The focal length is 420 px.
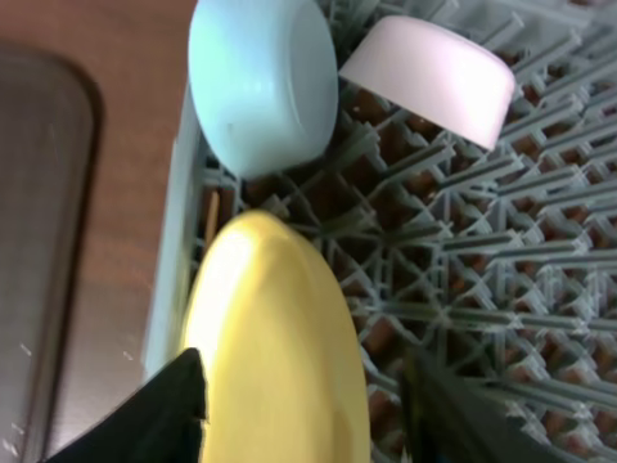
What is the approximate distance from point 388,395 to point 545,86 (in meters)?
0.313

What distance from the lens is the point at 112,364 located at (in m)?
0.279

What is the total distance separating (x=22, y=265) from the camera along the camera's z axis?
271mm

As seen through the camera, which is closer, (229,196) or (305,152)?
(305,152)

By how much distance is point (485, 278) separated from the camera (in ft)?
1.175

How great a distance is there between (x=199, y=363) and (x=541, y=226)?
37.4 centimetres

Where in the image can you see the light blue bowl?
(262, 77)

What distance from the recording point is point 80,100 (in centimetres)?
29.3

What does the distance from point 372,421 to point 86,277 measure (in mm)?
238

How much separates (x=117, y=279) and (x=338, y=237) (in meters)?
0.164

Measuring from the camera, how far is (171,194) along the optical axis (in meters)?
0.212

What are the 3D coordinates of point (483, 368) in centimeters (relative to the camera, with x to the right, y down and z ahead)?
(14.5, 11.3, 34.9)

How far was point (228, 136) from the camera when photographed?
22.1 cm

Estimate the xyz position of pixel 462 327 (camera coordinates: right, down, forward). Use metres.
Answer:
(0.126, 0.079, 0.346)

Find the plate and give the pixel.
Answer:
(275, 323)

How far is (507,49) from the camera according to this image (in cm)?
39.3

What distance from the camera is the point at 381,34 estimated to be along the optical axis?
0.254m

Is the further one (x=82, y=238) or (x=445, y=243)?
(x=445, y=243)

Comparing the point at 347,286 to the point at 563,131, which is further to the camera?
the point at 563,131
